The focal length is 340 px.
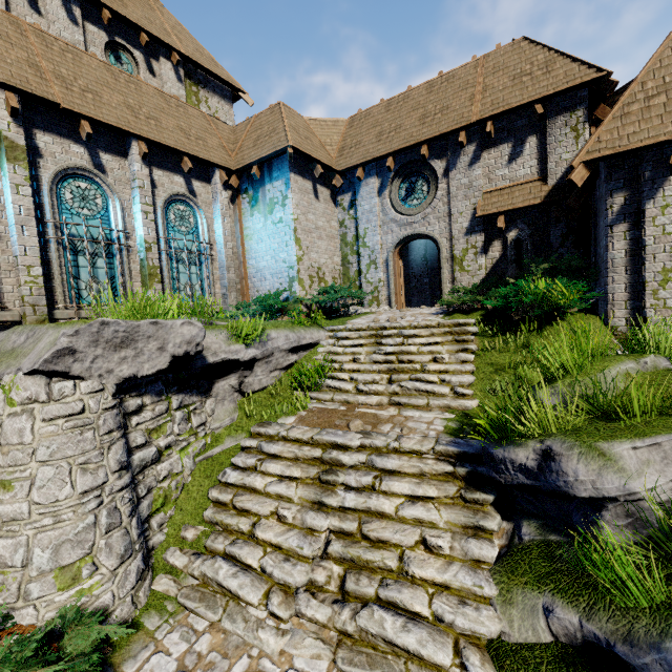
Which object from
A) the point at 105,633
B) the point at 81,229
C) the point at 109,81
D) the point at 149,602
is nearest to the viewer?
the point at 105,633

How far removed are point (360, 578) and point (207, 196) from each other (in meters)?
13.1

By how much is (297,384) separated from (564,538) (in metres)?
6.36

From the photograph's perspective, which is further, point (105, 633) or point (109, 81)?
point (109, 81)

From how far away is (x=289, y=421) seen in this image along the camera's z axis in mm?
7531

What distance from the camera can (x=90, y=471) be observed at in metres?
4.73

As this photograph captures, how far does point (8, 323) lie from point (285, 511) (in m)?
8.24

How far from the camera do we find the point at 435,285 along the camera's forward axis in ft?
59.7

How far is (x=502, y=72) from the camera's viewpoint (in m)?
11.4

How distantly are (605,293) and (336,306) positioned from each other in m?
8.02

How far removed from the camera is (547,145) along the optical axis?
10.2m

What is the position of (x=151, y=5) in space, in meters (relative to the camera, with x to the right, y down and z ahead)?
(-8.61, -15.43, 15.70)

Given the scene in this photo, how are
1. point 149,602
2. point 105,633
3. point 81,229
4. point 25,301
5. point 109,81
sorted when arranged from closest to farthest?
point 105,633
point 149,602
point 25,301
point 81,229
point 109,81

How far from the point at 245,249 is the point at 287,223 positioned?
2.48m

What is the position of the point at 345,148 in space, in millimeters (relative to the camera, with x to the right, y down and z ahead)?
(431, -8106, 14531)

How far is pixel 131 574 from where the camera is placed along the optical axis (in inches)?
189

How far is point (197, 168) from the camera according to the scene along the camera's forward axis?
1258 centimetres

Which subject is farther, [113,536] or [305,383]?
[305,383]

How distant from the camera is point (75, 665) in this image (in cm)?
379

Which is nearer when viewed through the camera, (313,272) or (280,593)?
(280,593)

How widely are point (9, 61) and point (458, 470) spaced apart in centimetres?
1387

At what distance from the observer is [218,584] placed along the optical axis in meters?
4.83

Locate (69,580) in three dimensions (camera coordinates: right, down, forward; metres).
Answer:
(-3.38, 3.10, 4.26)
